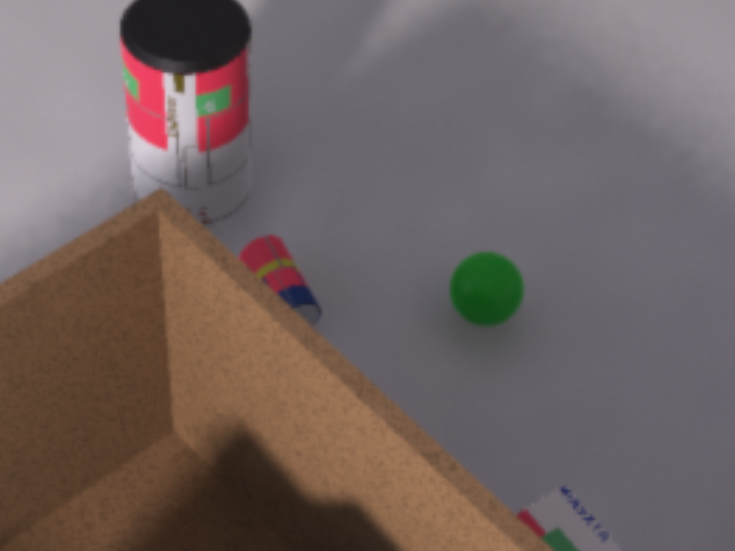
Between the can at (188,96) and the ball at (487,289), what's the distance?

18.1 centimeters

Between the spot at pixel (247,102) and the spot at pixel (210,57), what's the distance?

5.0 centimeters

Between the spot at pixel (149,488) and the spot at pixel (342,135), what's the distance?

26.2 centimeters

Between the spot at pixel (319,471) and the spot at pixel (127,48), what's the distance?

25.2 centimeters

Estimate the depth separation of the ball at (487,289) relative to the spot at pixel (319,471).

14.4 centimeters

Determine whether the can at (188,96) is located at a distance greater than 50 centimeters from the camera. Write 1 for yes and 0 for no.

1

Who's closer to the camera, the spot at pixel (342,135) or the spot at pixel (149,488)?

The spot at pixel (149,488)

